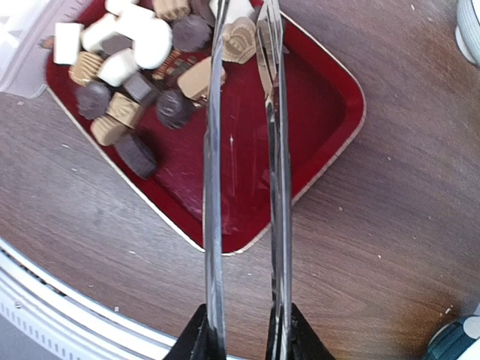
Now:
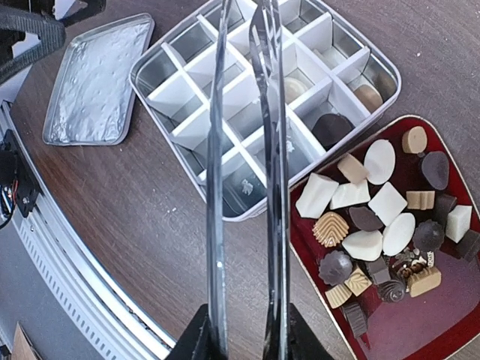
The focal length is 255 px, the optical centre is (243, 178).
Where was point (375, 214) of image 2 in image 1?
[123, 36]
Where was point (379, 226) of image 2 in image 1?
[129, 45]
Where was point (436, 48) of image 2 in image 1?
out of view
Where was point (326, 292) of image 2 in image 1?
[92, 129]
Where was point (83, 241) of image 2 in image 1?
out of view
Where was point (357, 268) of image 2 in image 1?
[116, 92]
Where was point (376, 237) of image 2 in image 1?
[125, 53]
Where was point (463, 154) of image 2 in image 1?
out of view
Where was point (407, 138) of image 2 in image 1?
out of view
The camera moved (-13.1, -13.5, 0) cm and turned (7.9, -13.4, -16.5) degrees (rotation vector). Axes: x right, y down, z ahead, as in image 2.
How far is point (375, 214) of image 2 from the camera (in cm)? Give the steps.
Match in image 1: (123, 36)
Lens distortion: too large to triangulate
Depth by eye: about 19.3 cm
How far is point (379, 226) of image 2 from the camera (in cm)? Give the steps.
Match in image 1: (129, 45)
Lens distortion: too large to triangulate
Depth by eye: about 19.2 cm
